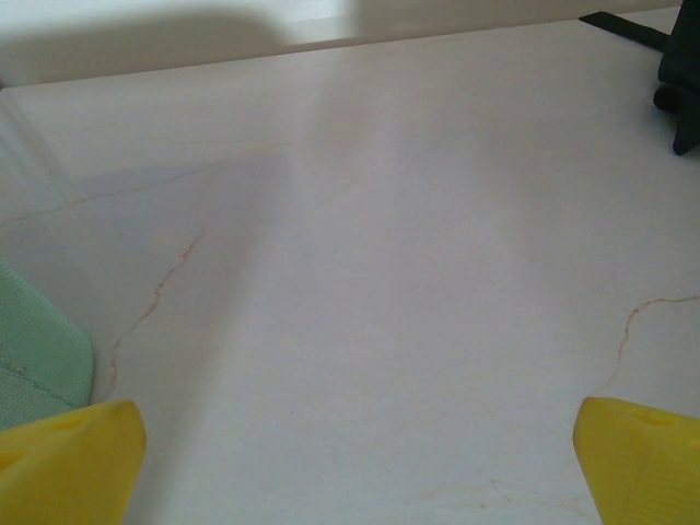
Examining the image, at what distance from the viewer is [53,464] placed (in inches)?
2.68

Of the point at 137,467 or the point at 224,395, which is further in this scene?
the point at 224,395

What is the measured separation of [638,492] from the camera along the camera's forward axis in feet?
0.243

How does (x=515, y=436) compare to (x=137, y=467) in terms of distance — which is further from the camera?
(x=515, y=436)

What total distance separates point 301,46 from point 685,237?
0.344 meters

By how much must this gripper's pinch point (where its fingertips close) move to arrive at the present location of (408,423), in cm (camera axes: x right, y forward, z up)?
(2.0, 6.7, -2.6)

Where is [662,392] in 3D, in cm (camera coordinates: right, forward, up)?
(11.6, 15.9, -4.9)

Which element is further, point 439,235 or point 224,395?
point 439,235

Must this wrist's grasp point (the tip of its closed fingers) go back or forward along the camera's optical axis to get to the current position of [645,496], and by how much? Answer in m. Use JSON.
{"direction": "back", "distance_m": 0.021}

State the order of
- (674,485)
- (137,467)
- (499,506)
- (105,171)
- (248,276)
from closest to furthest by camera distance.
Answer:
(674,485)
(137,467)
(499,506)
(248,276)
(105,171)

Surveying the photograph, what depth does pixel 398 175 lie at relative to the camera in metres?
0.255

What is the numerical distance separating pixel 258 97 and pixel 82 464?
0.305 m

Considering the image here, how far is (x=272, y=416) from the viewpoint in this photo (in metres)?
0.166

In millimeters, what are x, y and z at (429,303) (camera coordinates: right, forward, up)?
(35, 194, -20)

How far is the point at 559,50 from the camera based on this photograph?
342mm

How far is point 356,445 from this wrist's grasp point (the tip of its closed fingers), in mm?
71

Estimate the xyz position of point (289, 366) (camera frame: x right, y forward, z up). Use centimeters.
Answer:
(-2.6, 17.9, -4.5)

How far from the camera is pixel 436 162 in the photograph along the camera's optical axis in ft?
0.855

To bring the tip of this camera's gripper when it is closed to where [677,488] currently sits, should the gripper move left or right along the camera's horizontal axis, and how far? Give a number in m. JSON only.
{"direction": "right", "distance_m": 0.048}

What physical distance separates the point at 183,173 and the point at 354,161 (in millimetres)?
111

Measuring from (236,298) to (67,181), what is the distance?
169 millimetres

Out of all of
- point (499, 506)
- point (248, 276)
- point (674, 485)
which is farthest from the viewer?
point (248, 276)

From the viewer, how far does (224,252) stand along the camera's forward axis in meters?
0.226

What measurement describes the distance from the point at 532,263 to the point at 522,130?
11.2cm

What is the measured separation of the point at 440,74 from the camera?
332mm

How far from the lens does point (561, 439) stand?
0.152 meters

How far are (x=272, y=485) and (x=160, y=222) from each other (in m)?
0.161
